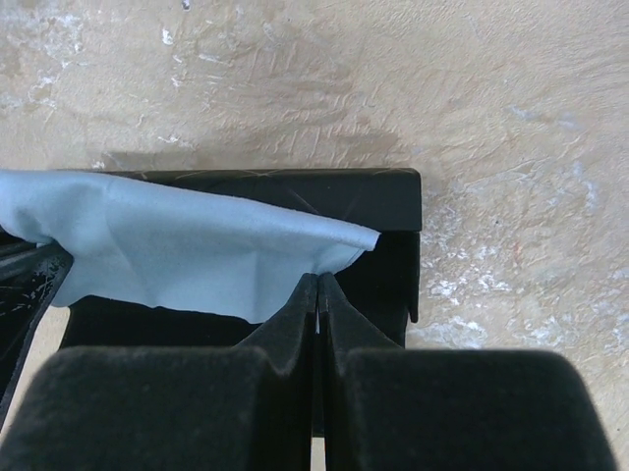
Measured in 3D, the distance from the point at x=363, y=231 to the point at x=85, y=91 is 12.8 centimetres.
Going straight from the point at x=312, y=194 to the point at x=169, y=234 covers 5.3 centimetres.
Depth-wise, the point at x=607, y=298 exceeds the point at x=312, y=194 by 2.9 centimetres.
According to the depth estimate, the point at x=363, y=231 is 12.1 centimetres from the camera.
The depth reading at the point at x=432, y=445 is 2.9 centimetres.
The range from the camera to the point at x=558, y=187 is 14.5 centimetres.
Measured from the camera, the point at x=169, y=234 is 13.5 centimetres away.
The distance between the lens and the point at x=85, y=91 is 15.6 centimetres.
